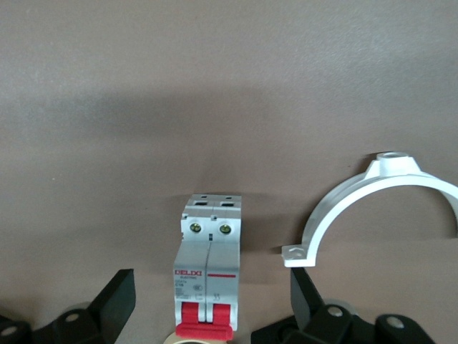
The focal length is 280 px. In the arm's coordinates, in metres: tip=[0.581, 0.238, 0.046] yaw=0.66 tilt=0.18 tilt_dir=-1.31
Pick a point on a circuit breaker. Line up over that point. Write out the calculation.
Circuit breaker: at (208, 283)
Spot straight below the gripper: (212, 274)
Gap right in the image ≈ -0.001 m
Gap up in the image ≈ 0.006 m, ignoring height (the point only appears below the landing spot because of the viewpoint)
Image right, in the arm's axes = (cos(yaw), sin(yaw)) = (cos(0.66), sin(0.66)) = (0.790, 0.613)
Image up, in the arm's axes = (-sin(yaw), cos(yaw)) = (-0.613, 0.790)
Move = gap right × image right + gap up × image up = -0.001 × (0.790, 0.613) + 0.006 × (-0.613, 0.790) = (-0.004, 0.004) m
Goal = tip + move = (0.581, 0.238) + (-0.004, 0.004) = (0.577, 0.242) m
Length of the move = √((-0.004)² + 0.004²) = 0.006 m
Lined up already (within 0.02 m)? 0.006 < 0.02, so yes
